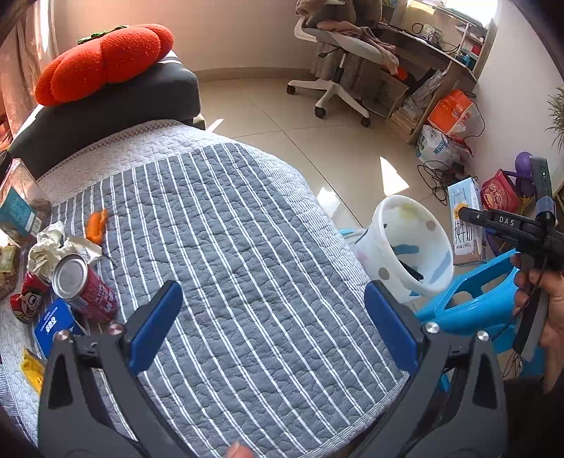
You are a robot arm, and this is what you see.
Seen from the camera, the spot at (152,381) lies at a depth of 16 cm.
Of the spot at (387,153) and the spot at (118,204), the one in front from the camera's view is the spot at (118,204).
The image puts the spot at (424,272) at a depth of 35 cm.
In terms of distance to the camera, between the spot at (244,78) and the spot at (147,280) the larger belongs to the spot at (244,78).
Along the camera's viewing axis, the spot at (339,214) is 72 cm out.
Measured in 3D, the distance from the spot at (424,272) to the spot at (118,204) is 57 cm.
